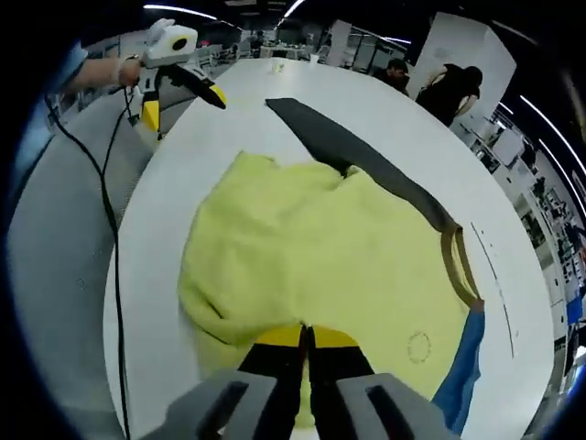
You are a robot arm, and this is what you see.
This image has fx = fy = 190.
<question>Would you say pixel column 226, row 89 lies more than 300 mm from where the camera is?</question>
<answer>Yes.</answer>
<question>Any idea how far pixel column 200, row 242 is from pixel column 285, row 193 in millimetres? Just the number.</question>
<answer>96</answer>
<question>For the log: distance between pixel column 226, row 89 and pixel column 333, row 208 in millimetres? Just the number.</question>
<answer>503</answer>
<question>which one is more distant pixel column 200, row 242 or pixel column 318, row 75</question>
<answer>pixel column 318, row 75</answer>
<question>Work out how far pixel column 318, row 75 is from pixel column 151, row 272. (in millimetres) Just the number.</question>
<answer>938</answer>
<question>For this image, determine the depth of pixel column 151, row 272. (in millimetres) Just the number.</question>
<answer>135</answer>
<question>Work out how far pixel column 273, row 231 is from the camera's viewpoint. (in millimetres) Just the number.</question>
<answer>169</answer>
<question>Pixel column 285, row 193 — depth in millimetres? Just the number.</question>
<answer>195</answer>
